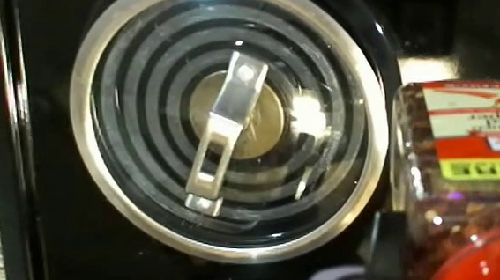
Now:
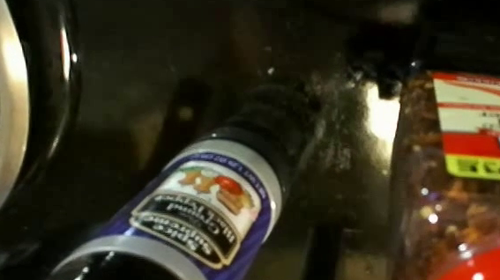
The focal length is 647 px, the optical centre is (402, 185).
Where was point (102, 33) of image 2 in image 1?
hidden
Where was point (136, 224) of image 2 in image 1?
hidden
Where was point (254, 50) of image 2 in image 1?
out of view
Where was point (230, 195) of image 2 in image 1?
out of view
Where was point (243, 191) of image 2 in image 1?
out of view
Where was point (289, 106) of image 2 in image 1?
out of view
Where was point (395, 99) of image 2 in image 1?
out of view
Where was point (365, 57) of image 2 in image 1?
out of view
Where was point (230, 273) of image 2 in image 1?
out of view
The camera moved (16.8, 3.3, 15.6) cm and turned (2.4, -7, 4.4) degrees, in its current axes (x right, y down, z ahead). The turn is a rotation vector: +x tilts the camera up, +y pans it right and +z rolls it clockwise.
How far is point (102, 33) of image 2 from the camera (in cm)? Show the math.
Match in image 1: hidden, so can't triangulate
Depth ≈ 23.8 cm
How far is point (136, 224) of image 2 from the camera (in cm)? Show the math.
Match in image 1: hidden, so can't triangulate
Depth ≈ 18.1 cm
